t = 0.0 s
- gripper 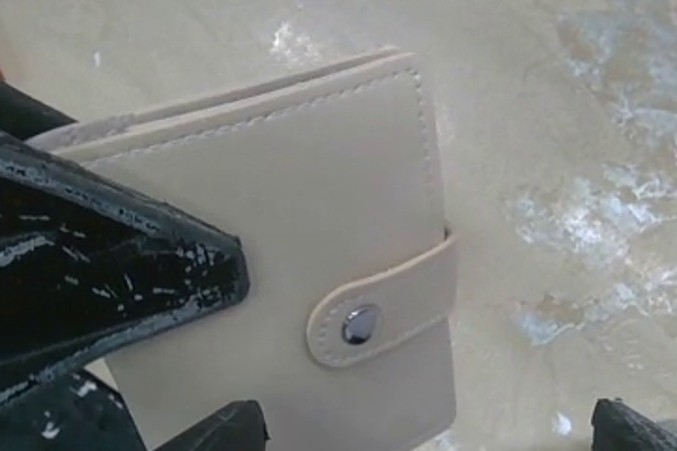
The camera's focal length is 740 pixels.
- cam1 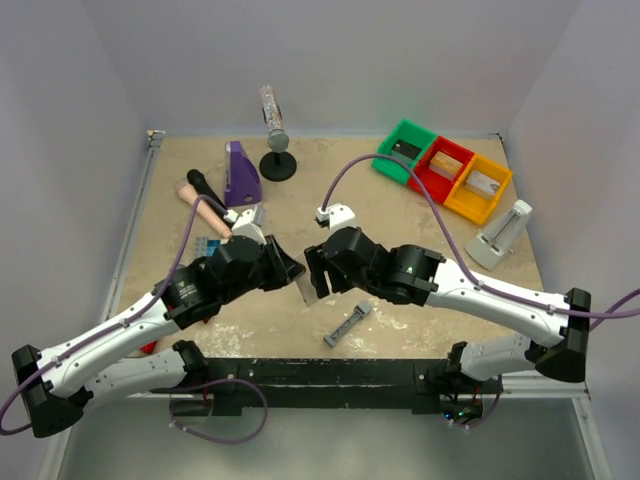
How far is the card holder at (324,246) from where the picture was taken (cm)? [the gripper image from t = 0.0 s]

15.0 centimeters

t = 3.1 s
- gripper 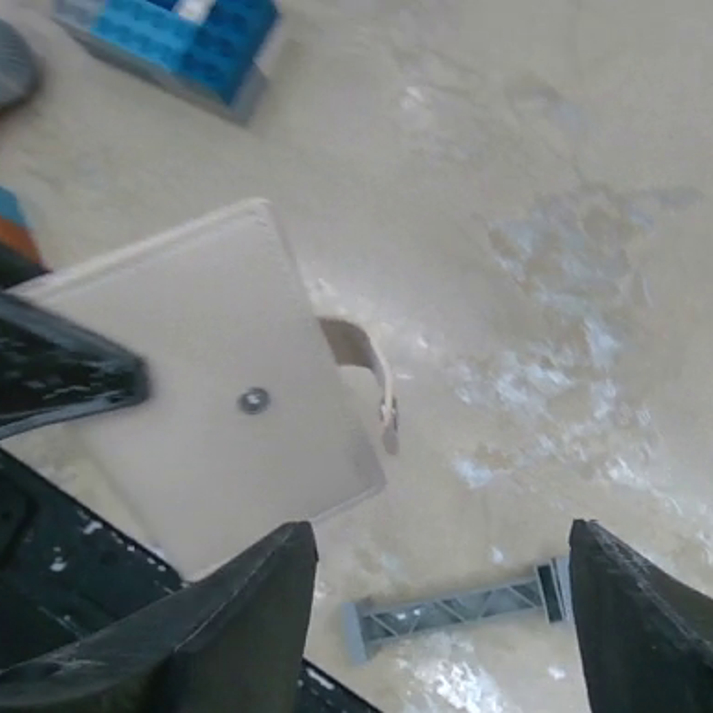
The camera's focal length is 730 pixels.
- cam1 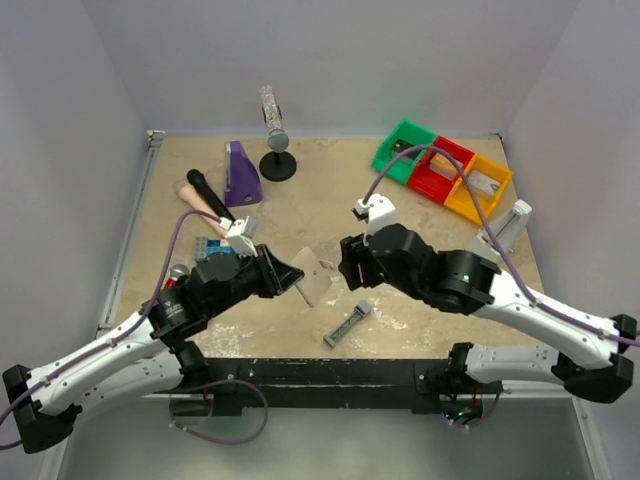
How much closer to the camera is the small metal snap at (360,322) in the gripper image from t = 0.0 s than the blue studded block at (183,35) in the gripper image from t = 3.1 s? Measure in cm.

24.9 centimeters

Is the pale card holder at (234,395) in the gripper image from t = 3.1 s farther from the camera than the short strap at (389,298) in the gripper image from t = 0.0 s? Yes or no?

yes

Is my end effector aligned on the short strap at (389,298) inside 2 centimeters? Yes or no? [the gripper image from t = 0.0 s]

yes

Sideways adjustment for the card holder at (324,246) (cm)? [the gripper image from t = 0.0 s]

left by 2.1 centimeters

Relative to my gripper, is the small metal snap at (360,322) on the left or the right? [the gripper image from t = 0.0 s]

left

